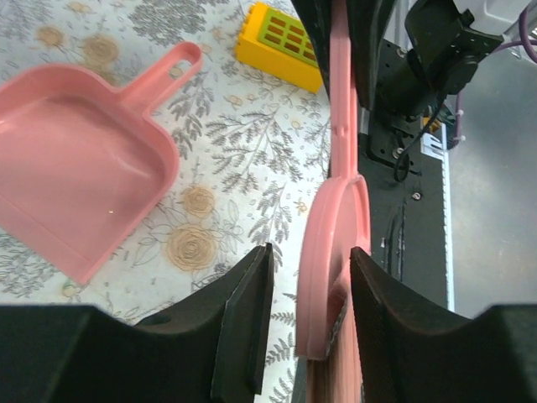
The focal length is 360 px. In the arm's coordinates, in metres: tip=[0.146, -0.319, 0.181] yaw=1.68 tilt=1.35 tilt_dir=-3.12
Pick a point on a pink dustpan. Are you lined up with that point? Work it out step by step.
Pink dustpan: at (69, 159)
Spot straight below the gripper: (309, 250)
Gap right in the picture: about -0.140 m
Gap up in the picture: about 0.108 m
Picture right, in the arm's axes = (cos(yaw), sin(yaw)) = (cos(1.68), sin(1.68)) = (-0.109, 0.994)
Picture up, in the arm's axes = (-sin(yaw), cos(yaw)) = (-0.994, -0.109)
Move = gap right * picture right + gap up * picture up = -0.140 * (-0.109, 0.994) + 0.108 * (-0.994, -0.109) = (-0.092, -0.151) m
Goal = tip + move = (0.146, -0.319) + (-0.092, -0.151) = (0.054, -0.470) m
Length of the move = sqrt((-0.092)^2 + (-0.151)^2) = 0.177 m
Lined up (within 0.02 m)? 0.177 >= 0.02, so no
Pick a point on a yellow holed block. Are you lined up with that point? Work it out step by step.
Yellow holed block: at (274, 48)
Spot straight below the gripper: (309, 250)
Gap right in the picture: about 0.010 m (measured in the arm's xy plane; from this camera angle, the point appears left of the landing spot)
Gap up in the picture: about 0.264 m
Picture right, in the arm's axes = (cos(yaw), sin(yaw)) = (cos(1.68), sin(1.68)) = (-0.109, 0.994)
Picture up, in the arm's axes = (-sin(yaw), cos(yaw)) = (-0.994, -0.109)
Move = gap right * picture right + gap up * picture up = 0.010 * (-0.109, 0.994) + 0.264 * (-0.994, -0.109) = (-0.264, -0.019) m
Goal = tip + move = (0.146, -0.319) + (-0.264, -0.019) = (-0.118, -0.338) m
Length of the move = sqrt((-0.264)^2 + (-0.019)^2) = 0.265 m
Lined up (within 0.02 m)? 0.265 >= 0.02, so no
